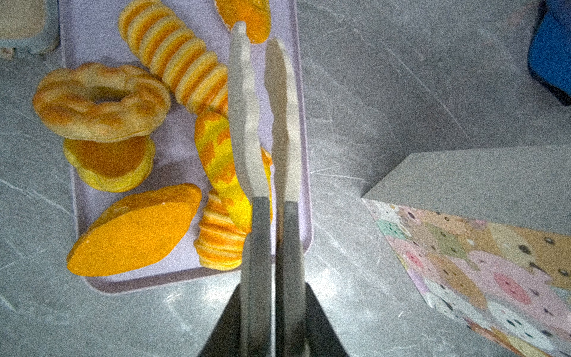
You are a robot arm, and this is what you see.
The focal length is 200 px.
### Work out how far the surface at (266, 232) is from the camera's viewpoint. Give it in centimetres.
About 7.7 cm

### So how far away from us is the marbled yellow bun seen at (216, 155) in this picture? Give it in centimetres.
About 18.3 cm

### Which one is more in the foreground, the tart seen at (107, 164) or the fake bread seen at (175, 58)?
The tart

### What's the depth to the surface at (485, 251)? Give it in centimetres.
About 17.5 cm

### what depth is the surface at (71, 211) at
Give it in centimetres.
About 22.1 cm

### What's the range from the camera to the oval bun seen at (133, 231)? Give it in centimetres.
About 18.5 cm

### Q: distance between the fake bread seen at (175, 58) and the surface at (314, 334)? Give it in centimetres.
About 24.7 cm

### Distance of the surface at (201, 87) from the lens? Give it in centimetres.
About 21.4 cm

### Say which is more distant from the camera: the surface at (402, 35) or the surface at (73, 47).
The surface at (402, 35)

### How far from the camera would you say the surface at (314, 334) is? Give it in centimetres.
About 6.5 cm

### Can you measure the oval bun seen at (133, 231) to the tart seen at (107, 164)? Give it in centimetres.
About 6.0 cm

